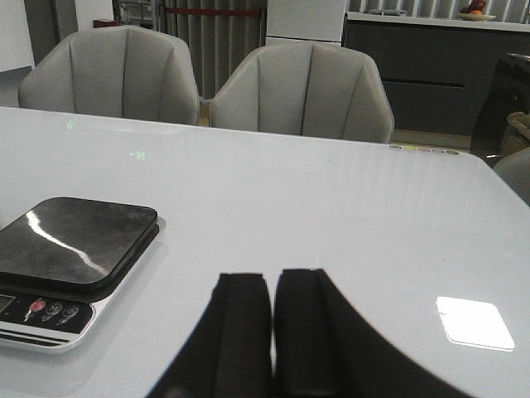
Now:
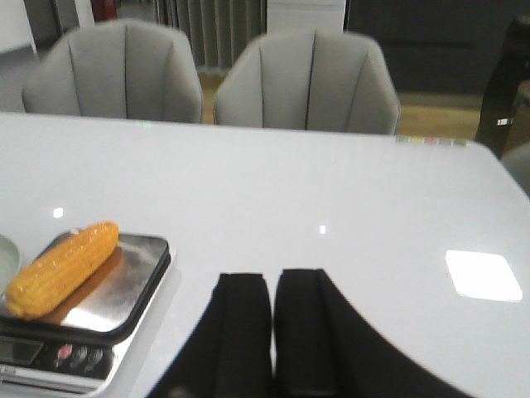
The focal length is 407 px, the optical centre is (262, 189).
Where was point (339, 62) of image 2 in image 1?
[335, 76]
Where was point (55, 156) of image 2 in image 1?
[46, 141]
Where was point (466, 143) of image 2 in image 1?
[460, 153]
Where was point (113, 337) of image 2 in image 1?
[91, 294]
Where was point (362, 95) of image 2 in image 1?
[357, 108]
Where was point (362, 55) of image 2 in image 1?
[358, 68]
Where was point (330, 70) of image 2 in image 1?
[326, 82]
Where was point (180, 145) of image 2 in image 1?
[174, 139]
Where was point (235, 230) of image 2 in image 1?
[227, 212]
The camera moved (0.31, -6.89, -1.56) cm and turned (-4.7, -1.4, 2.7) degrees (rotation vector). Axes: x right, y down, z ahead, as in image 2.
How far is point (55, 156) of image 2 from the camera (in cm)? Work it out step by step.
In image 1: (46, 141)
Lens distortion: small
Without the rotation = (46, 141) rotated by (4.7, 1.4, -2.7) degrees = (53, 118)
Disparity in y = 118 - 156 = -38 px
Pixels from centre = 118 - 189 = -71 px
Depth = (focal length · move down - pixels from centre · move ahead) / disparity = (407 · (-6.89) - (-71) · (-1.56)) / (-38) = (-2804.23 - 110.76) / (-38) = -2914.99 / (-38) = 76.7 cm
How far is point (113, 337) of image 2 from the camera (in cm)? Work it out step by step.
In image 1: (91, 294)
Lens distortion: small
Without the rotation = (91, 294) rotated by (4.7, 1.4, -2.7) degrees = (110, 266)
Disparity in y = 266 - 337 = -71 px
Pixels from centre = 266 - 189 = 77 px
Depth = (focal length · move down - pixels from centre · move ahead) / disparity = (407 · (-6.89) - 77 · (-1.56)) / (-71) = (-2804.23 - (-120.12)) / (-71) = -2684.11 / (-71) = 37.8 cm
